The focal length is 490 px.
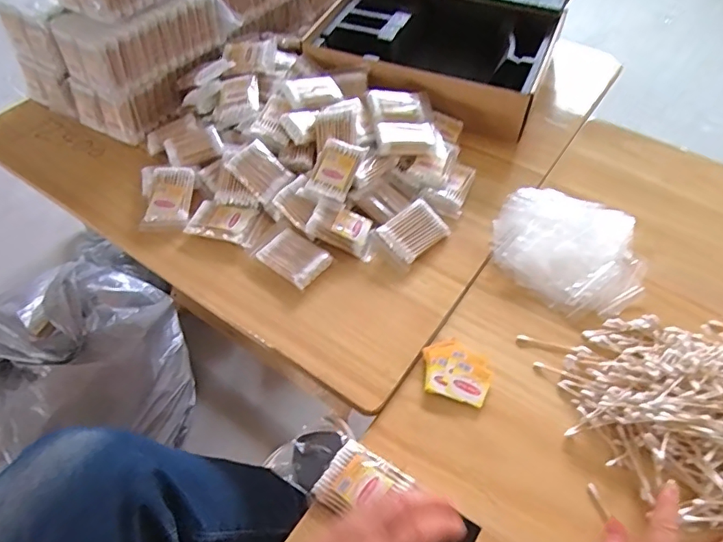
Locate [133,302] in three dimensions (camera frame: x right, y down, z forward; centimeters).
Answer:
(-48.5, 6.6, 105.3)

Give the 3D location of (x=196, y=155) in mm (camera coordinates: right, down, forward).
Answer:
(-228, -161, 685)

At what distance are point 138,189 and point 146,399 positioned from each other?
451 millimetres

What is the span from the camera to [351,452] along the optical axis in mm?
468

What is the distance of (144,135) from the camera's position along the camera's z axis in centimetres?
75.2

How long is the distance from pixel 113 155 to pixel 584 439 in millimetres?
730

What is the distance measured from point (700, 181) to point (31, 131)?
100.3 cm

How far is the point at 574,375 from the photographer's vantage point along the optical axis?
51.5 cm

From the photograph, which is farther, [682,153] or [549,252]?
[682,153]

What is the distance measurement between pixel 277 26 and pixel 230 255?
0.52 meters

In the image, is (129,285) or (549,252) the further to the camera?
(129,285)

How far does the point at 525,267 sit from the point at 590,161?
0.814 ft

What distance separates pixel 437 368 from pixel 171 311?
0.74 metres

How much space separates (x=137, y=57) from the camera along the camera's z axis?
683mm

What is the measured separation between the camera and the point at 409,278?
594 millimetres

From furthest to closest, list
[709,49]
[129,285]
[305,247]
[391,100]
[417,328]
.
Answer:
1. [709,49]
2. [129,285]
3. [391,100]
4. [305,247]
5. [417,328]

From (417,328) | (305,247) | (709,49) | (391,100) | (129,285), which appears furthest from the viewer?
(709,49)

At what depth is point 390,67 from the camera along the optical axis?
0.74 meters

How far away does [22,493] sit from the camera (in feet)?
1.16

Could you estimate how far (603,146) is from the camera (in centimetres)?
74.4

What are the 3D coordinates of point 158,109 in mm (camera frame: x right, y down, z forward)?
(-316, -252, 770)

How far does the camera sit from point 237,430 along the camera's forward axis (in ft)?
3.37

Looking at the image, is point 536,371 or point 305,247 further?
point 305,247
